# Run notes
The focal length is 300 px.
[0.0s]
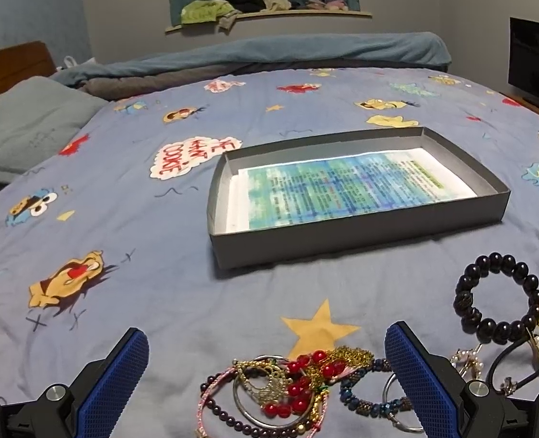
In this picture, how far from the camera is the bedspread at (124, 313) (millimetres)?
206

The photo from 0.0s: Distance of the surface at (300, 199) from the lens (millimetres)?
322

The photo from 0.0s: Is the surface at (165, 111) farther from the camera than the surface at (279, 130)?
Yes

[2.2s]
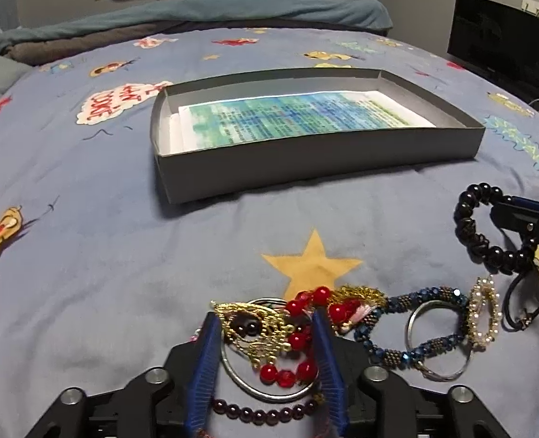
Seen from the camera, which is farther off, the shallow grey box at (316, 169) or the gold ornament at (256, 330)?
shallow grey box

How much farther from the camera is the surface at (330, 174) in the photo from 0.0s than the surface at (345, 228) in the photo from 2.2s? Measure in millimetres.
191

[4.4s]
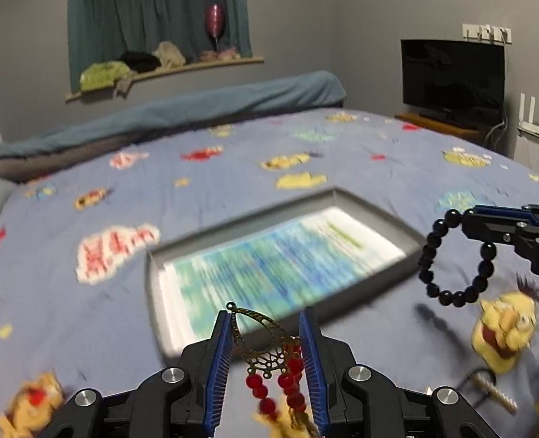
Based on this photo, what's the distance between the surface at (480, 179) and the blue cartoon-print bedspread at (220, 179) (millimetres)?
576

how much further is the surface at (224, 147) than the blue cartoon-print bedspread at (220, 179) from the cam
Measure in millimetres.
248

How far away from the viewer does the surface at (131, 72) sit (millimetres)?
1885

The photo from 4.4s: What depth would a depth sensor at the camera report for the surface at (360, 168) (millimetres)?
618

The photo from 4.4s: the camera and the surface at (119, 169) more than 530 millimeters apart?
Yes

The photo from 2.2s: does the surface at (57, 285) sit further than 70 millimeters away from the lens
Yes

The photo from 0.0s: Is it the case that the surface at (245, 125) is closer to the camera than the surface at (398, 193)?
No

